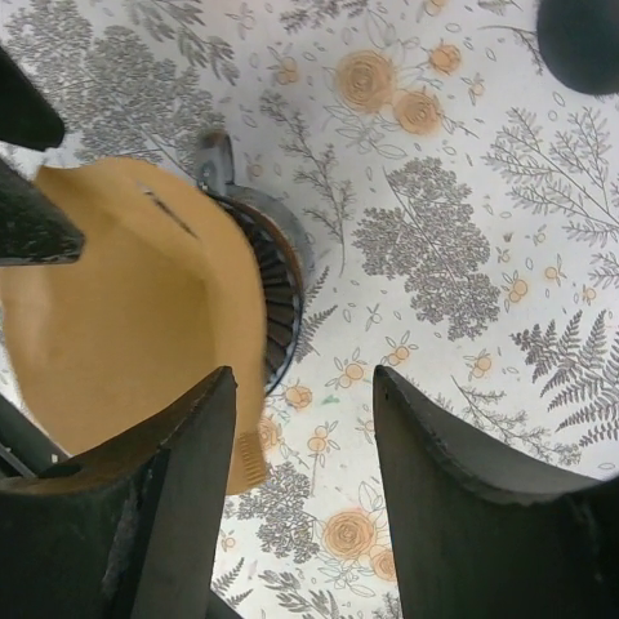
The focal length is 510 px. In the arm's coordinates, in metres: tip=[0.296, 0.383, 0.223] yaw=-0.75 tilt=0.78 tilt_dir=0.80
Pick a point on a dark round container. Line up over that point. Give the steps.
Dark round container: pixel (593, 45)
Where the gripper would land: (299, 316)
Gap right in the picture ≈ 0.178 m
Gap up in the picture ≈ 0.166 m
Picture right, in the arm's axes = (cos(yaw), sin(yaw)) = (cos(-0.75), sin(-0.75)) = (0.732, -0.682)
Picture up, in the arm's axes = (-sin(yaw), cos(yaw)) = (0.682, 0.732)
Move = gap right · picture right + gap up · picture up = 0.178 · (0.732, -0.682) + 0.166 · (0.682, 0.732) = (0.244, 0.000) m
New position = tip + move = (0.296, 0.383) + (0.244, 0.000) = (0.540, 0.383) m
Distance to move = √(0.244² + 0.000²) = 0.244 m
Lined up before moving (within 0.02 m)? 0.244 ≥ 0.02, so no
